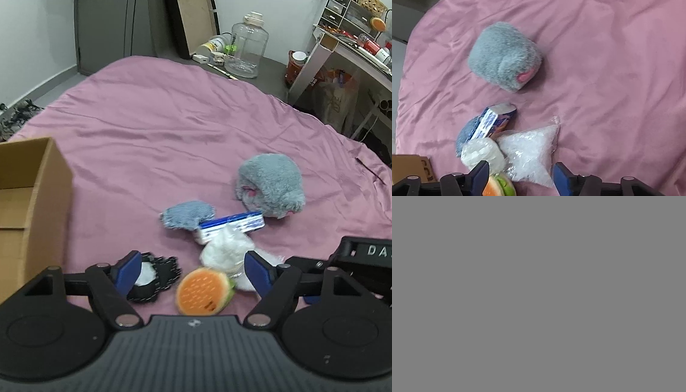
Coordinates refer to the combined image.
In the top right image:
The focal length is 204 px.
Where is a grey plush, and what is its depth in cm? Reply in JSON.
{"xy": [505, 59], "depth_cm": 20.2}
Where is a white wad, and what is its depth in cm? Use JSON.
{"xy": [482, 153], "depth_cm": 20.3}
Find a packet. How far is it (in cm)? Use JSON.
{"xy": [494, 121], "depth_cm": 21.6}
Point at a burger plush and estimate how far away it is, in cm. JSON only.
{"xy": [500, 194], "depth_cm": 20.8}
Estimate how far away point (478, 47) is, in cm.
22.2
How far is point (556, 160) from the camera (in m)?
0.207
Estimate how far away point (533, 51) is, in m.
0.210
